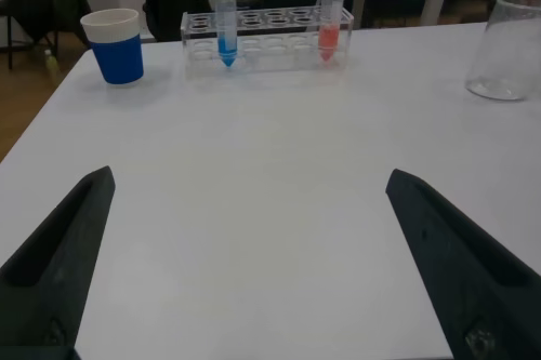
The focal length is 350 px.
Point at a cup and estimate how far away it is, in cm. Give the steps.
Location: (110, 25)
Edge pixels: (93, 49), (140, 44)
Size in the image = √((140 − 93)² + (49 − 44)²) = 47 px
Real size ≈ 6.3 cm
Distance = focal length × real size / size in the image = 350 × 6.3 / 47 = 46.9 cm
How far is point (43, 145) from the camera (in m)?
0.41
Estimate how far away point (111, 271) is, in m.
0.27
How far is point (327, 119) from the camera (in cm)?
41.5
